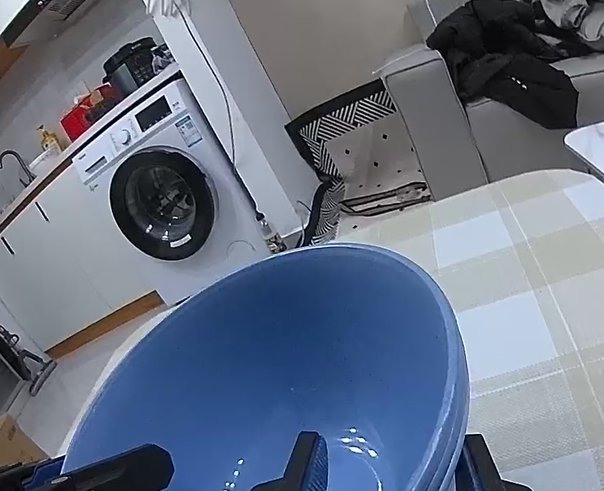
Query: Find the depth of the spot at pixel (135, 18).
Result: ~2.20m.
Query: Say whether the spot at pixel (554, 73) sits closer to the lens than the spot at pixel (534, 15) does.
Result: Yes.
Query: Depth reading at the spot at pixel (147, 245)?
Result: ~2.04m.
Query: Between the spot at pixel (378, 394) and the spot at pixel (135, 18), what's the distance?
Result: ~2.63m.
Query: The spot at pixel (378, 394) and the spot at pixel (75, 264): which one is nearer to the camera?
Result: The spot at pixel (378, 394).
